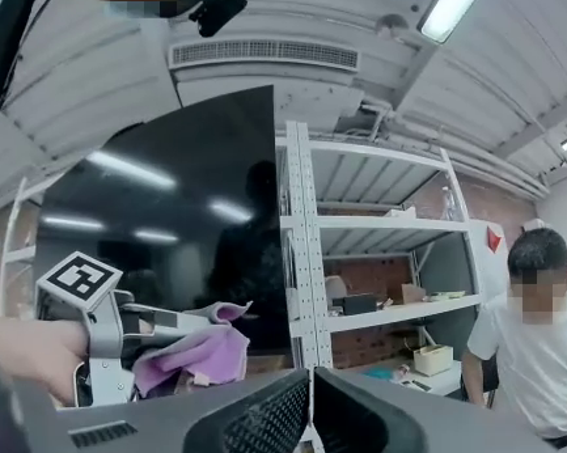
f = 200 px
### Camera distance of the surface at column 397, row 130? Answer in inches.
69.1 inches.

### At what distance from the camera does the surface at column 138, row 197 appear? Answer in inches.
21.1 inches.

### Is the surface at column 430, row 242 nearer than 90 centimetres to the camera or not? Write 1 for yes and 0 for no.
0

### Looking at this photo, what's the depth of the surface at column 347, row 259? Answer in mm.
1505 millimetres.

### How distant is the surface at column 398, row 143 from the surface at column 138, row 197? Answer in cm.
213.5 centimetres.

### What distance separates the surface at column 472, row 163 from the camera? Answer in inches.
71.6 inches.

